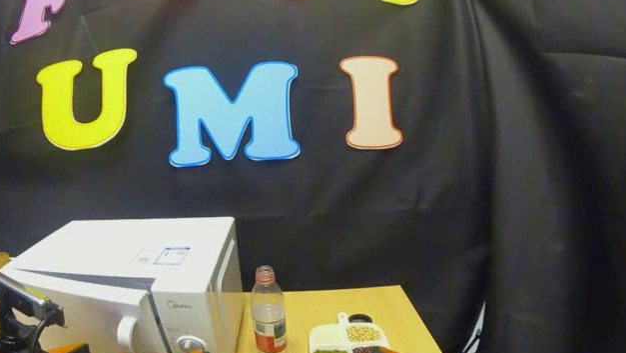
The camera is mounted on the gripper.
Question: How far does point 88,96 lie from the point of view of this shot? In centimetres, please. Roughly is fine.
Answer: roughly 72 cm

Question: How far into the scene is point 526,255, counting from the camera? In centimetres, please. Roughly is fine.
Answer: roughly 71 cm

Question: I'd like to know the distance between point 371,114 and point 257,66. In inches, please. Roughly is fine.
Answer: roughly 13 in

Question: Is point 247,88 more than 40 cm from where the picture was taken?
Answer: yes

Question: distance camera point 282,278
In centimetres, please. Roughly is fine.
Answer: roughly 88 cm

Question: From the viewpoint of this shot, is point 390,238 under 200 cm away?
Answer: yes

